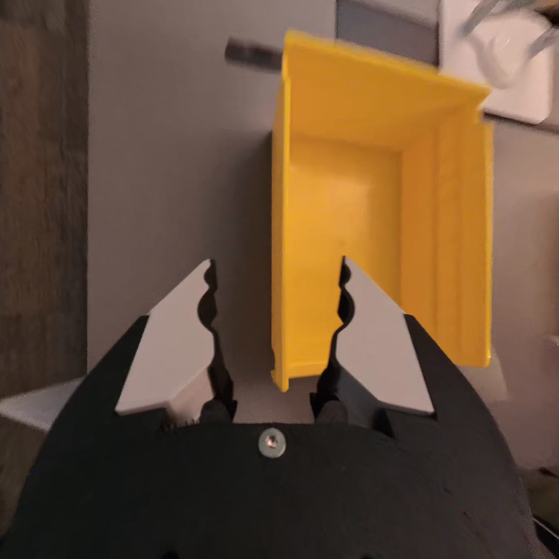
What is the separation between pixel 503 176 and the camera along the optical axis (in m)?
0.38

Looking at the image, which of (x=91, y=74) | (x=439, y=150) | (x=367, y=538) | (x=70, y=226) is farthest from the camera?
(x=70, y=226)

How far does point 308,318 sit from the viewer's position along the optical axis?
0.958 ft

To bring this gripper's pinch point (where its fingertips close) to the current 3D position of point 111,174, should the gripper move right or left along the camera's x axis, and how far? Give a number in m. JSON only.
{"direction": "left", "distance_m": 0.170}

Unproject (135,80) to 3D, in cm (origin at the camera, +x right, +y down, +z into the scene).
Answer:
(-15.0, -20.7, 24.4)

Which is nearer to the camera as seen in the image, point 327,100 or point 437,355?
point 437,355

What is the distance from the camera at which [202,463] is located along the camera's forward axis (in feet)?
0.15

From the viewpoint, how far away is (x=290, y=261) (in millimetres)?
285

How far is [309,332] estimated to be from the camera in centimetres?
29.2

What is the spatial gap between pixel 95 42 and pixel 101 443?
0.36 metres

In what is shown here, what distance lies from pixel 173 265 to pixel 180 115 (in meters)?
0.16

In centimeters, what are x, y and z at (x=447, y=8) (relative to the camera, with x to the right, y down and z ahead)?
(24.4, -39.4, 34.0)

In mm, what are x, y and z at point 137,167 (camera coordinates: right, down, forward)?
(-148, -117, 245)

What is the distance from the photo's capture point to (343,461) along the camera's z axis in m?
0.05

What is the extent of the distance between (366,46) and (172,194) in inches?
12.76

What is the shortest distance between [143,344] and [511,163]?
55.8 centimetres

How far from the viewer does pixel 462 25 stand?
348 mm

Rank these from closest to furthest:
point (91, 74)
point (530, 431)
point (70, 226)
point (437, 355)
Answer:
point (437, 355) → point (91, 74) → point (530, 431) → point (70, 226)

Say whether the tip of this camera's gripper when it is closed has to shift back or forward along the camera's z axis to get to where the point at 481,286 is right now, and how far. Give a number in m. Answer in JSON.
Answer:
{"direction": "forward", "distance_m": 0.084}

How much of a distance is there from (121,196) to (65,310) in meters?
0.86

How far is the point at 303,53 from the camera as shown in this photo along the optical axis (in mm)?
193

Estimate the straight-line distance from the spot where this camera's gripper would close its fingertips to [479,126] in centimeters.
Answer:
25.9

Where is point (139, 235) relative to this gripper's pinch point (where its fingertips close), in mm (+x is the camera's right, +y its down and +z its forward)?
(-146, -31, 93)

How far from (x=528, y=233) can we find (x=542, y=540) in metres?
0.44

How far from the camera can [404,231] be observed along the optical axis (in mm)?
323

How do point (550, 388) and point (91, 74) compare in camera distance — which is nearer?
point (91, 74)
